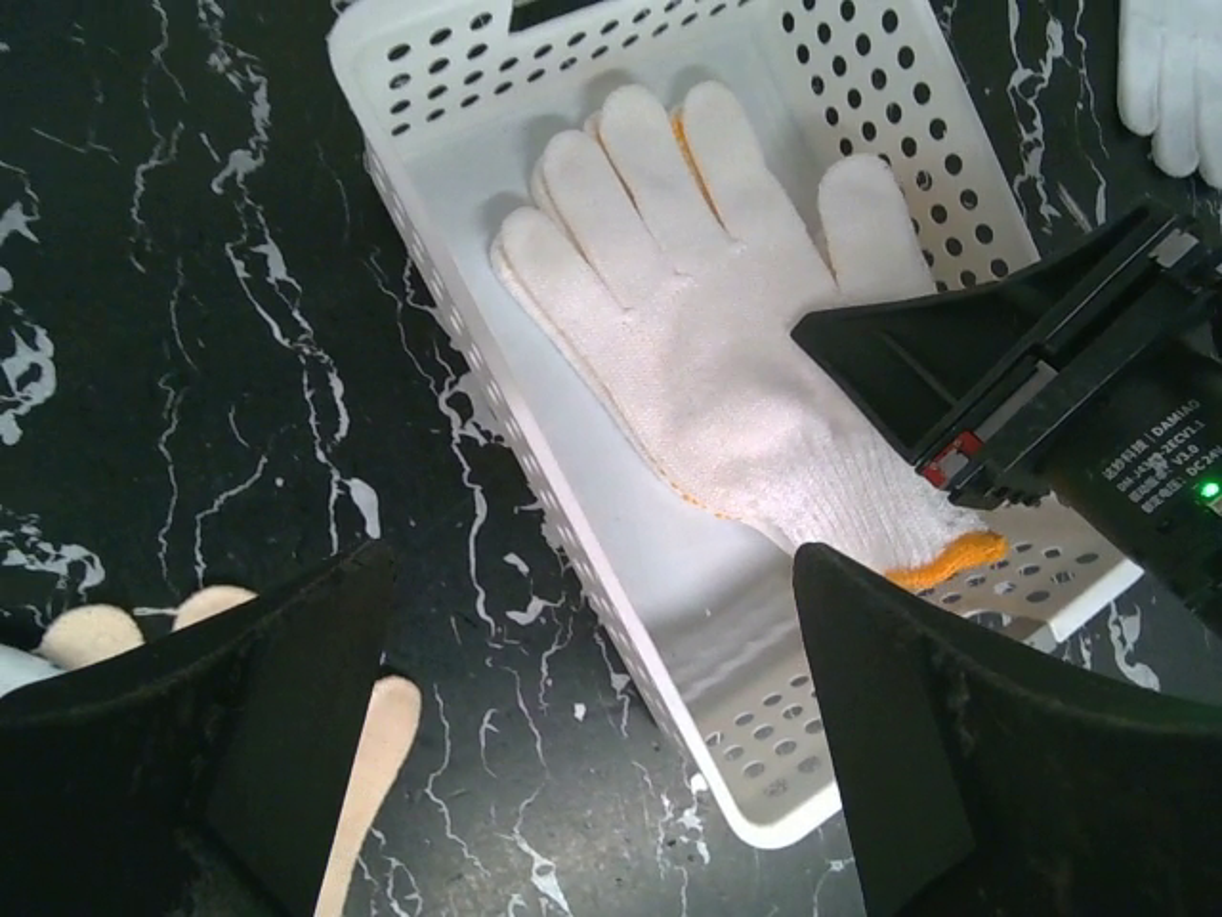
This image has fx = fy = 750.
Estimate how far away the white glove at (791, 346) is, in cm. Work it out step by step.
Physical size ≈ 22.9 cm
Endpoints: (603, 111), (967, 564)
Size in the image = √((967 − 603)² + (564 − 111)²) = 581 px
Distance from the camera = focal length × physical size / size in the image = 750 × 22.9 / 581 = 29.6 cm
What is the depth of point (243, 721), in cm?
8.8
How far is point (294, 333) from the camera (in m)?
0.289
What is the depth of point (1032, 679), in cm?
7.9
